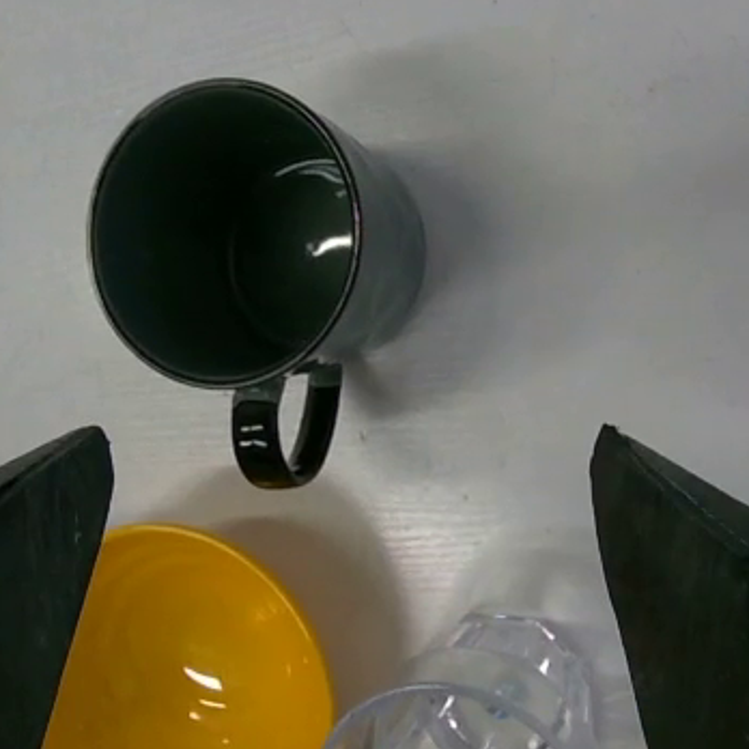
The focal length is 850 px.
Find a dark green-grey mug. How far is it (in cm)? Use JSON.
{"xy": [261, 246], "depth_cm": 33.4}
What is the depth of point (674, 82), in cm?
29.0
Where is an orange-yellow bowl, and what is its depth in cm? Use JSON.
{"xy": [190, 724], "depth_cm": 33.5}
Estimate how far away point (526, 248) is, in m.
0.307
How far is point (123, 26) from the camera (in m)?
0.355
